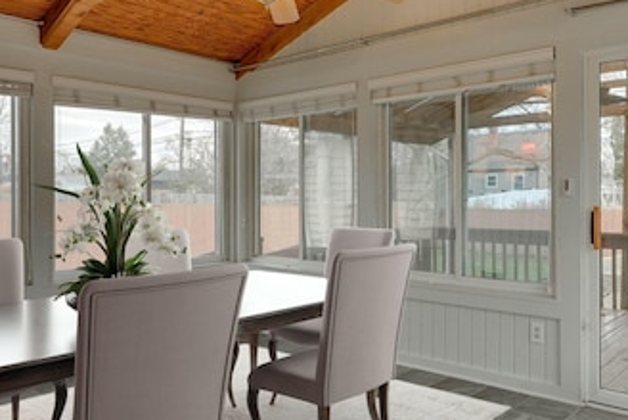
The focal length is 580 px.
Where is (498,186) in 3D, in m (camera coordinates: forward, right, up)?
(3.69, 1.24, 0.15)

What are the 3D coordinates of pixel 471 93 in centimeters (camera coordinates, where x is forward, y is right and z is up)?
(381, 110, 81)

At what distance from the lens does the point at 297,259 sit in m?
5.22

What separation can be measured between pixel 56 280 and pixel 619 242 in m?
3.98

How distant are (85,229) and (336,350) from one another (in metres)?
1.10

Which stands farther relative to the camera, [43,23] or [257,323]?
[43,23]

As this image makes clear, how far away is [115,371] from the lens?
1745 millimetres

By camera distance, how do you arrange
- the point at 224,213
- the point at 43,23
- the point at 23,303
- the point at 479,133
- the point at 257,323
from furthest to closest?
1. the point at 224,213
2. the point at 43,23
3. the point at 479,133
4. the point at 23,303
5. the point at 257,323

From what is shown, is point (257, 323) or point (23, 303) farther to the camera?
point (23, 303)

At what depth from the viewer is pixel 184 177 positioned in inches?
215

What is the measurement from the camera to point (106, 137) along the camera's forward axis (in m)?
5.02

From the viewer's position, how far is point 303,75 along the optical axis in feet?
16.3

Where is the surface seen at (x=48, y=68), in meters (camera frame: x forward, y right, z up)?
(4.61, -1.92, 1.06)

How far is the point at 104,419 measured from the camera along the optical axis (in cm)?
177

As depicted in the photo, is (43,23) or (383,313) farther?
(43,23)

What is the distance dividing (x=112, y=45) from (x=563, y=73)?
3552mm

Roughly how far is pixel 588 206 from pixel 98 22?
12.6 ft

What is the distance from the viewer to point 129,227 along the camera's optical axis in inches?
96.5

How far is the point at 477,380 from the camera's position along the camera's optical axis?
3.70 metres

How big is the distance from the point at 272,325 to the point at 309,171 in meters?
2.64

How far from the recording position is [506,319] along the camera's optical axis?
11.7ft

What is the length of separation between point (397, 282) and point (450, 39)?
203cm

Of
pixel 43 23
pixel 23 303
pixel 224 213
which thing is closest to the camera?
pixel 23 303
